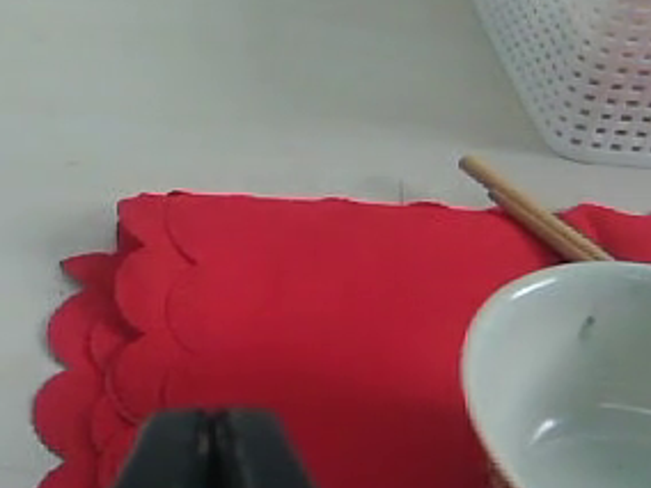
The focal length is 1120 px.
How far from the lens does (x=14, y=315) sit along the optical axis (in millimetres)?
376

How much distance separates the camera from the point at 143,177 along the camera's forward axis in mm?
451

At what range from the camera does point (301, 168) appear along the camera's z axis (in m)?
0.476

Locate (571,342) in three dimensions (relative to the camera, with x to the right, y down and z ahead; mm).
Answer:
(75, 30, 362)

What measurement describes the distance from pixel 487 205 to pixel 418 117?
0.066m

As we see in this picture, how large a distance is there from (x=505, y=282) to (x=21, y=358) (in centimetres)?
17.7

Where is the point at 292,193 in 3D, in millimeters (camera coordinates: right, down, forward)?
(-14, -21, 460)

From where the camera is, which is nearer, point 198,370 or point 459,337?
point 198,370

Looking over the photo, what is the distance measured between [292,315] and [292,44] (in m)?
0.211

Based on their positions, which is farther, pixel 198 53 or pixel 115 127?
pixel 198 53

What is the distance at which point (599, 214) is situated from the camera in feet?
1.533

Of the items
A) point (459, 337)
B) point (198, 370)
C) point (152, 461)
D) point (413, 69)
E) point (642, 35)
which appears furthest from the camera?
point (413, 69)

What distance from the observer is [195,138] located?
0.479 metres

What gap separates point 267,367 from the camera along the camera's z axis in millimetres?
367

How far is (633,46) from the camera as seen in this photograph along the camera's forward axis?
0.473 metres

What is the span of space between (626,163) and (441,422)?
20.4 centimetres

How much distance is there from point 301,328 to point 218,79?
0.586 ft

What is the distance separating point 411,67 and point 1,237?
23.8 centimetres

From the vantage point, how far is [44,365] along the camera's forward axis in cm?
36.1

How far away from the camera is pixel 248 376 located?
0.362 meters

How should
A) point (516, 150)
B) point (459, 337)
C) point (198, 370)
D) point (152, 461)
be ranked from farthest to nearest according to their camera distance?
point (516, 150)
point (459, 337)
point (198, 370)
point (152, 461)

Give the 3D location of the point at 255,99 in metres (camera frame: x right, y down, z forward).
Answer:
(-0.032, -0.066, 0.513)

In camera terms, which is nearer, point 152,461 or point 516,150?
point 152,461
